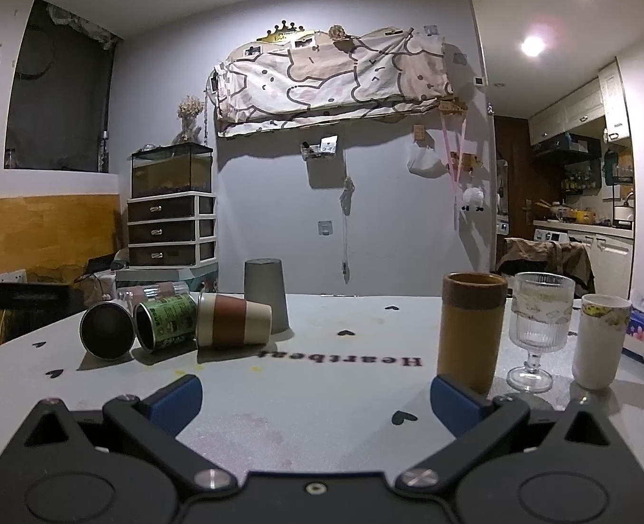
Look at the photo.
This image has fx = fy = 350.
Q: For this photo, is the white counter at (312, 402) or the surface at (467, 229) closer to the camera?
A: the white counter at (312, 402)
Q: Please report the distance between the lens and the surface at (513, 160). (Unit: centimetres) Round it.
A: approximately 306 centimetres
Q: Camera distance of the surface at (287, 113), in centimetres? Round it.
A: approximately 132 centimetres
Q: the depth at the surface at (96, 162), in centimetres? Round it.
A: approximately 146 centimetres
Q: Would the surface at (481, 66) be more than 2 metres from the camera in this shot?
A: nope
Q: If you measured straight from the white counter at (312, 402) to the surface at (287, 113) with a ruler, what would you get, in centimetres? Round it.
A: approximately 123 centimetres
